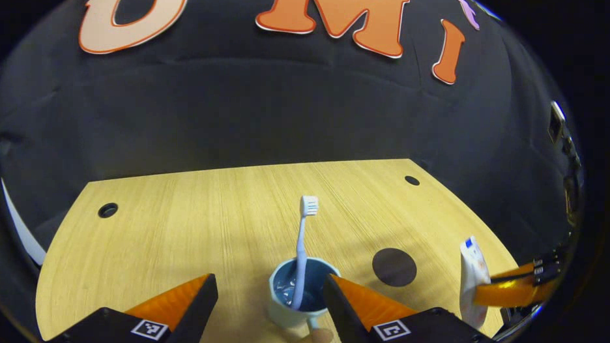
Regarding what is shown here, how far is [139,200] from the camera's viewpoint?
35.8 cm

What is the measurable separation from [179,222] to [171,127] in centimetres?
24.0

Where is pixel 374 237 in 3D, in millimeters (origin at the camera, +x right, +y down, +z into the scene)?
(150, 151, 399)

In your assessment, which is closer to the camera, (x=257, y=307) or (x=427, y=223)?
(x=257, y=307)

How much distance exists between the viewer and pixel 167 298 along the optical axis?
82 mm

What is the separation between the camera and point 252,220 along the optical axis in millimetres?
390

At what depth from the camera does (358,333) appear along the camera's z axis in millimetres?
70

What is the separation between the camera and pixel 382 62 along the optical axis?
0.469m

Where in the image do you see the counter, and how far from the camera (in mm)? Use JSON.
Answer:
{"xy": [218, 224], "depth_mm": 362}

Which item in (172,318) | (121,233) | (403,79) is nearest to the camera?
(172,318)

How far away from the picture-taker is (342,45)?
16.45 inches

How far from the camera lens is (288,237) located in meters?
0.371

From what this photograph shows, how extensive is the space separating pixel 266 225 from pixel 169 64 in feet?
1.396

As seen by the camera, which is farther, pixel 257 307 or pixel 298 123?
pixel 298 123

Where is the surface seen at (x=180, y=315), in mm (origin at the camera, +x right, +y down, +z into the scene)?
(-61, 84, 68)

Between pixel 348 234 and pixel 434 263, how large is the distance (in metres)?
0.219

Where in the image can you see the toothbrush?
(302,247)

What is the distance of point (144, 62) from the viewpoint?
270mm

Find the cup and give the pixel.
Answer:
(286, 314)

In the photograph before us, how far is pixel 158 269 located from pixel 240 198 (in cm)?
24.8
